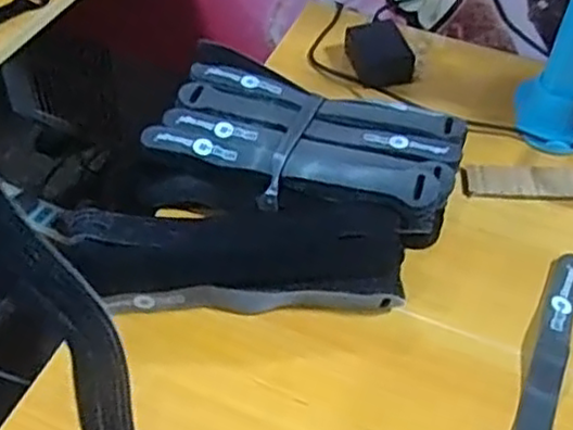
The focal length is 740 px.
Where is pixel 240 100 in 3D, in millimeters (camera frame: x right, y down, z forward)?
(-34, -85, 555)

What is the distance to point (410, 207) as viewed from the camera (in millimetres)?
477

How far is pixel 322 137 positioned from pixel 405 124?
65 mm

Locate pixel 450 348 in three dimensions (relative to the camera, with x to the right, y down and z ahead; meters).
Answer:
(0.100, 0.081, 0.452)

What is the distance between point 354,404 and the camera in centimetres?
42.5

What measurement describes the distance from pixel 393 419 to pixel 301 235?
0.125 metres

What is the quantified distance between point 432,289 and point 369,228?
65mm

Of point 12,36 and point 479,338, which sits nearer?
point 479,338

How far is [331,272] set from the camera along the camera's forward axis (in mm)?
464

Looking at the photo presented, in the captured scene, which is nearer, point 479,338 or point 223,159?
point 479,338

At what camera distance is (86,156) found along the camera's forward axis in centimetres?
131.3

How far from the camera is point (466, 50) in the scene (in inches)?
29.56

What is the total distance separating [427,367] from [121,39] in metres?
0.980

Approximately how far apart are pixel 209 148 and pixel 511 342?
0.239 meters

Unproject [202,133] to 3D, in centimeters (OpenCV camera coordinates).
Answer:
(-6.0, -5.8, 53.1)

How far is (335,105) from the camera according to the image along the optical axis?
56.4 cm

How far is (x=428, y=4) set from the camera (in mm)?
746

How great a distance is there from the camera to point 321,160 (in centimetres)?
51.5

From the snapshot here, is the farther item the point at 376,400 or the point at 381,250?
the point at 381,250

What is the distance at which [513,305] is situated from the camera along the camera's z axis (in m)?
0.489

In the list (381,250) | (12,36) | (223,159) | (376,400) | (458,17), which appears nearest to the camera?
(376,400)

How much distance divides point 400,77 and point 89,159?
79.3 centimetres

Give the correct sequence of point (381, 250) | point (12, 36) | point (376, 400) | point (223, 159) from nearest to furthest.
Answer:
point (376, 400)
point (381, 250)
point (223, 159)
point (12, 36)
